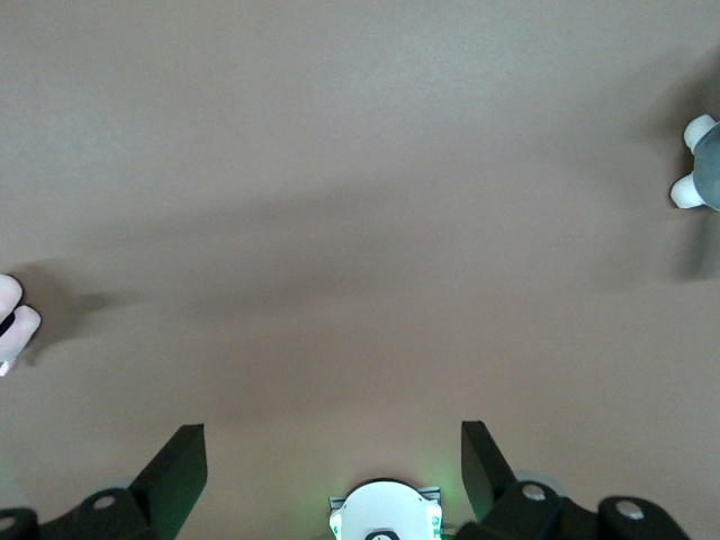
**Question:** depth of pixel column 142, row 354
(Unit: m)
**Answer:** Approx. 0.647 meters.

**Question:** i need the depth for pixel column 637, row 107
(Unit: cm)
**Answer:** Approx. 52.2 centimeters.

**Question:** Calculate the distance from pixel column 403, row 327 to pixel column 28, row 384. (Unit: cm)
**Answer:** Approx. 58.3 centimeters.

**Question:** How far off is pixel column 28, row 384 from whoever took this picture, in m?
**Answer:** Approx. 0.666 meters.

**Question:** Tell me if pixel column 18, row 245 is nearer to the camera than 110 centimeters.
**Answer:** Yes.

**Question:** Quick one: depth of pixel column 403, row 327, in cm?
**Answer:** Approx. 62.3 centimeters.

